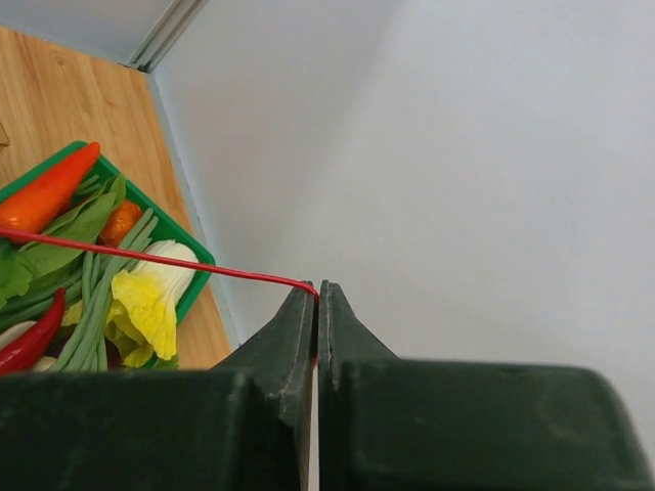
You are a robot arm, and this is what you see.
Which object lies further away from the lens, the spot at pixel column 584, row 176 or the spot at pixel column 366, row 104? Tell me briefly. The spot at pixel column 366, row 104 is the more distant one.
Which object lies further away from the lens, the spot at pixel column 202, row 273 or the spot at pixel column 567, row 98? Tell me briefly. The spot at pixel column 202, row 273 is the more distant one.
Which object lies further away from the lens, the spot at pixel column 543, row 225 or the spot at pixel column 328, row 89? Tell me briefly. The spot at pixel column 328, row 89 is the more distant one.
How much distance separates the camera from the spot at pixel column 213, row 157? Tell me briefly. Its depth is about 73.9 centimeters.
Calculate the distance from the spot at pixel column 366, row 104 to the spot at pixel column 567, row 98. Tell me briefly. They're about 23.2 centimeters apart.
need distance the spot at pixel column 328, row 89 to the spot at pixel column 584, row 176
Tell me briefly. Approximately 33.8 centimeters.
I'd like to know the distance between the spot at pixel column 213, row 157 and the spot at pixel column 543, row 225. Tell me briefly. Roughly 51.9 centimeters.
